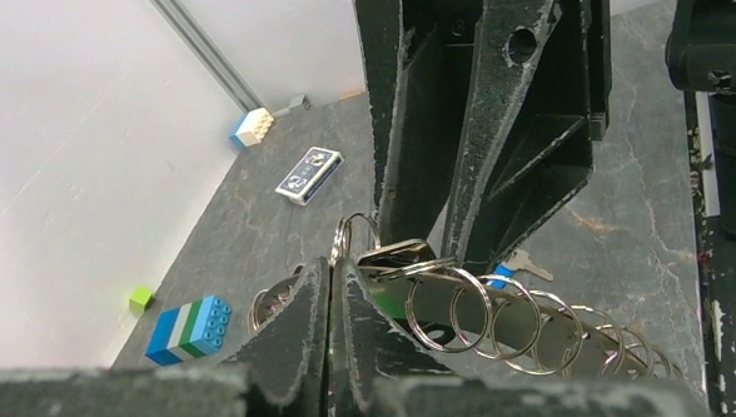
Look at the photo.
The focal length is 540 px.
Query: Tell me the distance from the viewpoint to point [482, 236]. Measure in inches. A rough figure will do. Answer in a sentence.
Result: That's 6 inches.
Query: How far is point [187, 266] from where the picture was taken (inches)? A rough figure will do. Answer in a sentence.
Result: The camera is 32 inches from point [187, 266].
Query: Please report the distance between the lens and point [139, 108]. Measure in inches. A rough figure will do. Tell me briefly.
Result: 34 inches from the camera.
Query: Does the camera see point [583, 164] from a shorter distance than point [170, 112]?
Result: yes
